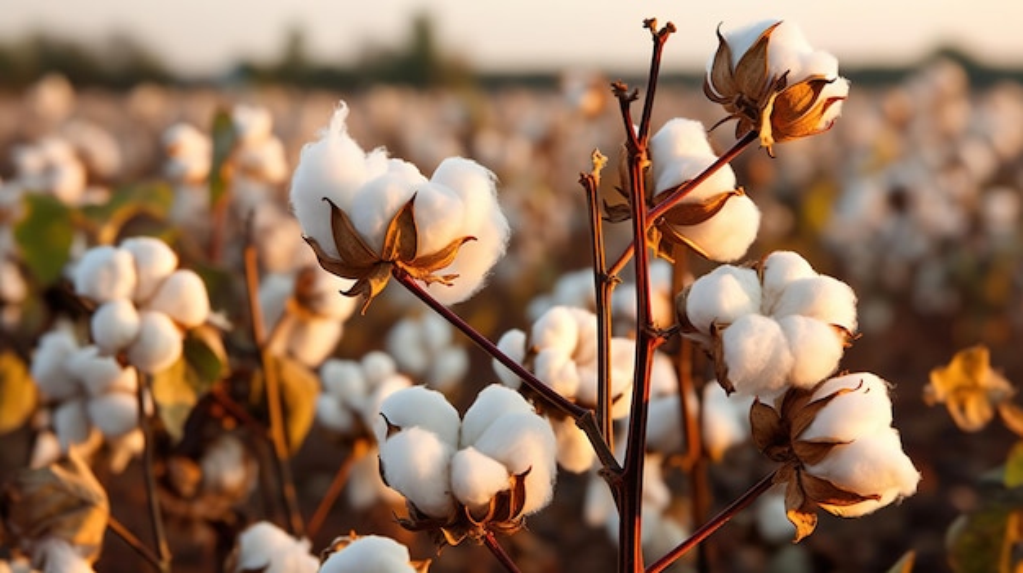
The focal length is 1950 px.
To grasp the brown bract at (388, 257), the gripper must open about 61 mm.
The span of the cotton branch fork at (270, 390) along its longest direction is 192 mm.
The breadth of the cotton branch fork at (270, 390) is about 8 mm.
